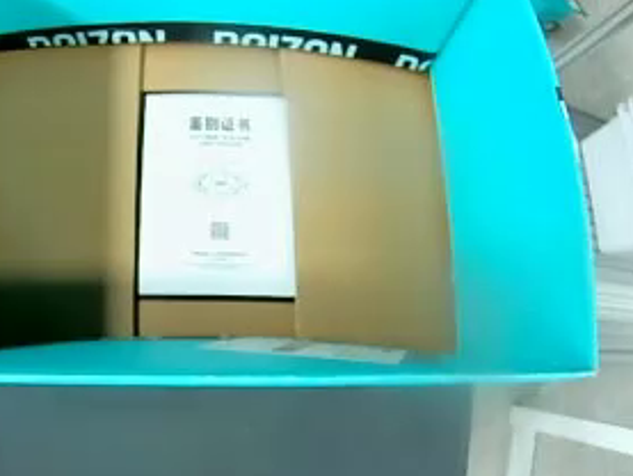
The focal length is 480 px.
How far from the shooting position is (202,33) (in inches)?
14.41

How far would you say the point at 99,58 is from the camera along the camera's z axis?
36.0cm

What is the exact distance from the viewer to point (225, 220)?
355 millimetres

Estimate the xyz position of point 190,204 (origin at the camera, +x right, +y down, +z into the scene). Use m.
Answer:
(-0.092, -0.026, 0.352)

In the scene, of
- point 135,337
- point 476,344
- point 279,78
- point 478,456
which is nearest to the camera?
point 135,337

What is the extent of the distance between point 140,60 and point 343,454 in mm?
354

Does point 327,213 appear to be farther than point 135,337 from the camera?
Yes

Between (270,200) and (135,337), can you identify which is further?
(270,200)

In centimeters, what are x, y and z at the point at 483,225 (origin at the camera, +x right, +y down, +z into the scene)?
(12.8, -1.5, 35.6)

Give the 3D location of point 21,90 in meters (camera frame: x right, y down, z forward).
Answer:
(-0.232, -0.138, 0.338)

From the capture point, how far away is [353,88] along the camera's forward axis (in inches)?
15.96

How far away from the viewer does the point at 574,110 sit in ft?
1.637

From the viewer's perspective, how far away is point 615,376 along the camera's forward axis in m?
0.564

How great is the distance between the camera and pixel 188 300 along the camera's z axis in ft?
1.098

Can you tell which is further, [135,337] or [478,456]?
[478,456]

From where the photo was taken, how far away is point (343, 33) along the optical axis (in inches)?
14.92

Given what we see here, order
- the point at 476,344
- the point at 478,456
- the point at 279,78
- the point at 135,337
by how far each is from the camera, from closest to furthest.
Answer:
1. the point at 135,337
2. the point at 476,344
3. the point at 279,78
4. the point at 478,456

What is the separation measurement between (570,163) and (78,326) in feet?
1.134

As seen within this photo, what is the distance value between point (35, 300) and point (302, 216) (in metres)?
0.210

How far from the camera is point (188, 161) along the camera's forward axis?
359 mm

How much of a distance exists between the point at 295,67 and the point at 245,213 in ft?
0.457

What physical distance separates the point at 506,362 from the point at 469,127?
18.1cm

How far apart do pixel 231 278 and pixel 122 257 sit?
8.2cm
